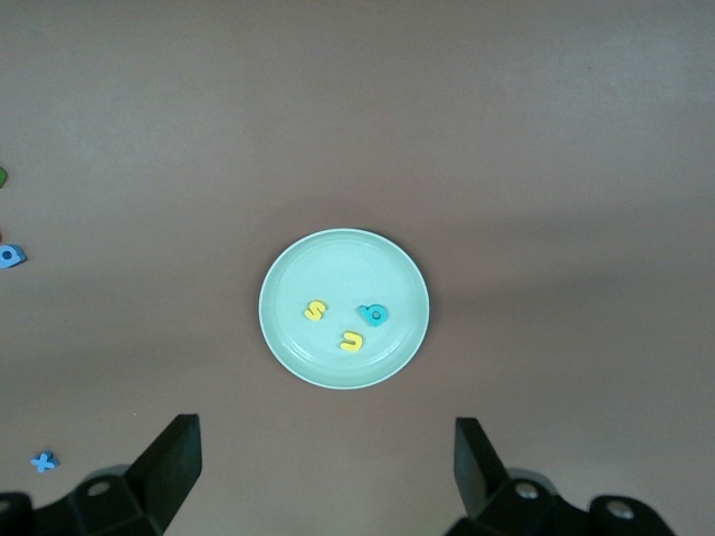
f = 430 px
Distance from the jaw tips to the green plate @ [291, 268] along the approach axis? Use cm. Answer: The along-axis distance from the fingertips to the green plate @ [291, 268] works out to 35.2 centimeters.
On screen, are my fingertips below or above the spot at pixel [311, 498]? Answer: The fingertips appear above the spot at pixel [311, 498] in the shot.
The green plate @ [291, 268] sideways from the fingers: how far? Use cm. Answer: Measured left/right from the fingertips, the green plate @ [291, 268] sits 6.7 centimeters to the left.
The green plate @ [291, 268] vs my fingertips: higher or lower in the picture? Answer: The green plate @ [291, 268] is higher in the picture.
